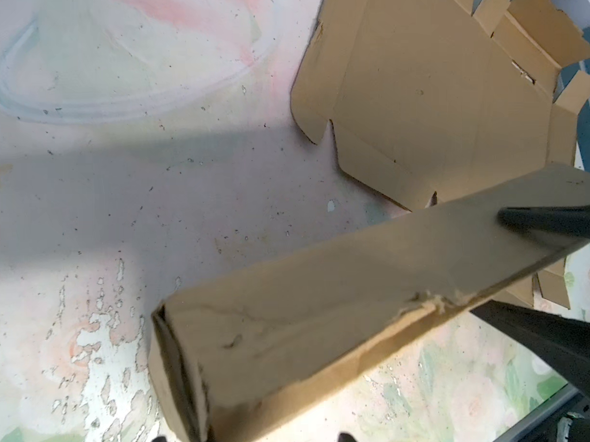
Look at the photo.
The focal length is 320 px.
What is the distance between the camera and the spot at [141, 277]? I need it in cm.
I'd say 23.9 cm.

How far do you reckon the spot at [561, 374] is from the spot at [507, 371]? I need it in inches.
13.5 in or so.

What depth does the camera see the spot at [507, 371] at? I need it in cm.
It's about 44.6 cm away.

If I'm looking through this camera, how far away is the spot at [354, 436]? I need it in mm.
That's 309 mm.

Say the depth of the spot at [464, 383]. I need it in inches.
Close to 15.8 in.

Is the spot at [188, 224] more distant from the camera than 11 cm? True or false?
True.

